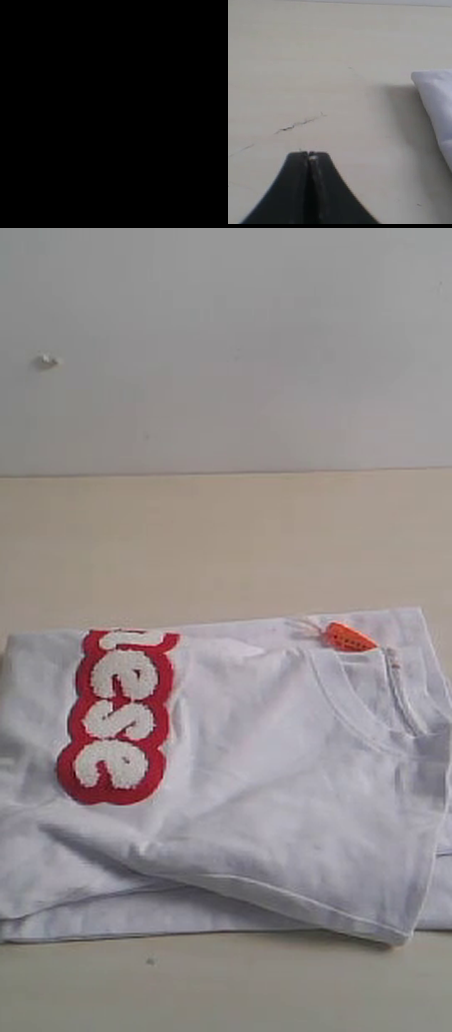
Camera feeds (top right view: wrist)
Less than 600mm from the camera: is that where the point at <356, 73> is? Answer yes or no. -> yes
Please report the distance between the lens and the point at <314, 9>. (Unit: millimeters) -> 631mm
Give me the range from the camera to the point at <418, 179>. (Unit: millimeters) -> 351mm
Is the point at <282, 3> nearer the camera than the thin dark crack at <300, 123> is? Answer yes or no. -> no
What depth does the camera see the point at <247, 80> at? (Unit: millimeters) -> 440mm
For this image, determine the depth of the point at <443, 125>. (Unit: millimeters) -> 383mm
